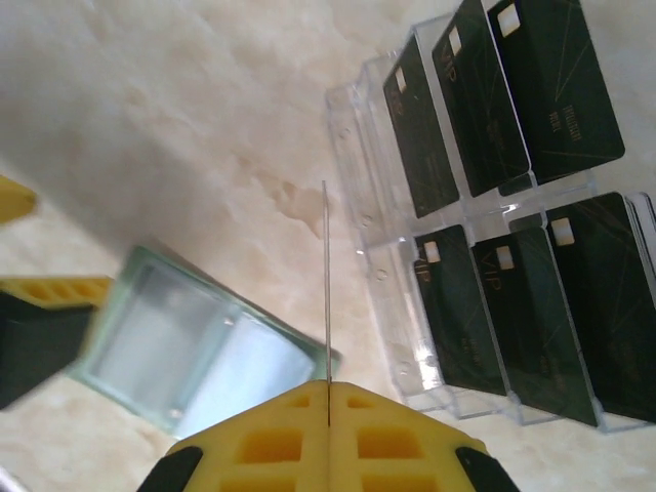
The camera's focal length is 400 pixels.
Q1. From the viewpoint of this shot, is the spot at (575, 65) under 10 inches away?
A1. yes

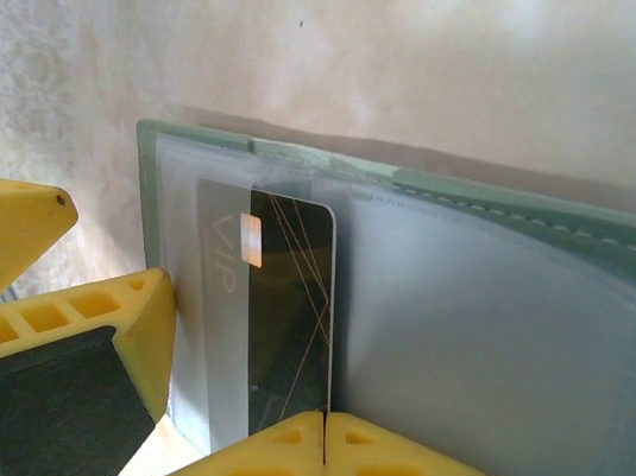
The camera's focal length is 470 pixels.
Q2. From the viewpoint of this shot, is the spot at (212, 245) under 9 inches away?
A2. yes

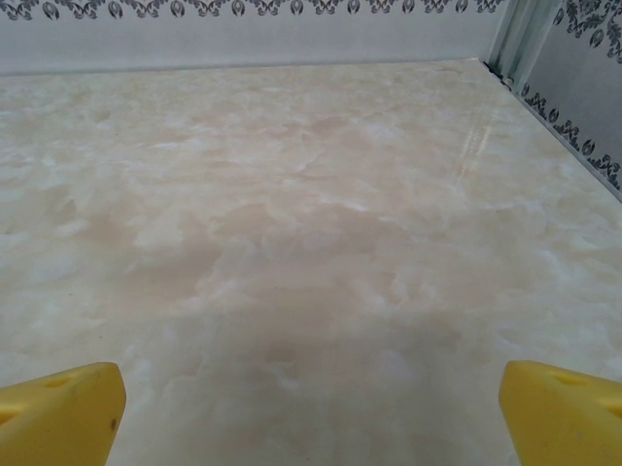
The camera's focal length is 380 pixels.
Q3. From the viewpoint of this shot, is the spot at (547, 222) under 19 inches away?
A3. yes

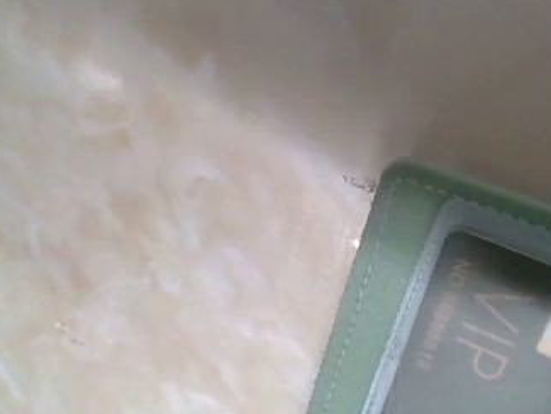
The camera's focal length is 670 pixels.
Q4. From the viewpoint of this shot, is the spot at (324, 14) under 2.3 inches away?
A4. no

